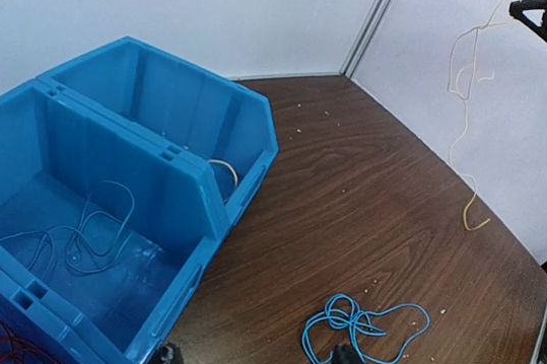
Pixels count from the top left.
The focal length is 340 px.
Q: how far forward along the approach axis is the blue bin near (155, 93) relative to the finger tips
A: roughly 36.3 centimetres
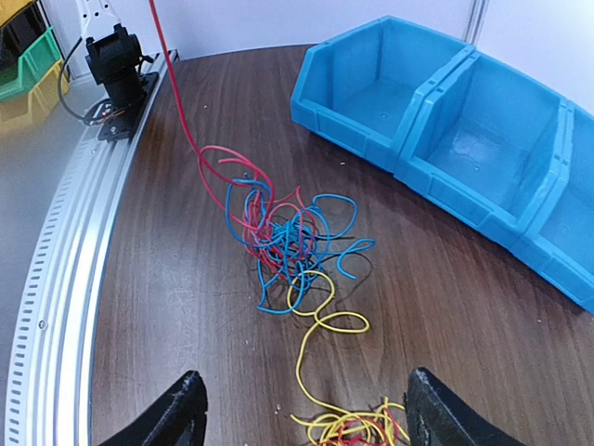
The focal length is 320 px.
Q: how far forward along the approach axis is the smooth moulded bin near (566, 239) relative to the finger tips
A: roughly 21.1 centimetres
